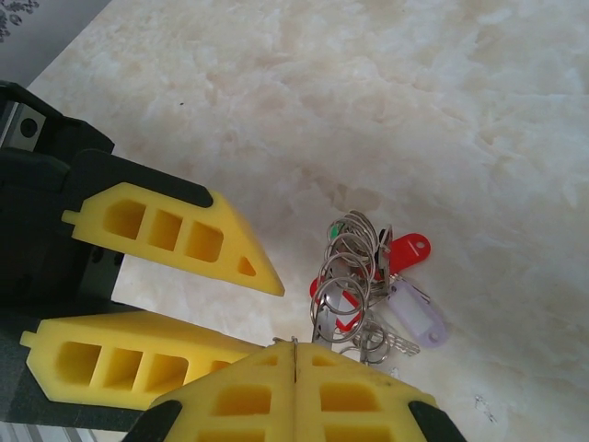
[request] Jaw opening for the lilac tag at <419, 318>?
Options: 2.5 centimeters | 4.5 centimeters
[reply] 2.5 centimeters
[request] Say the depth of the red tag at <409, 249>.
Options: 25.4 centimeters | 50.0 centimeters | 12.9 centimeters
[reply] 25.4 centimeters
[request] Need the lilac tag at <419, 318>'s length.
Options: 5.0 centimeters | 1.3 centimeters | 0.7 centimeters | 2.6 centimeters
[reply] 5.0 centimeters
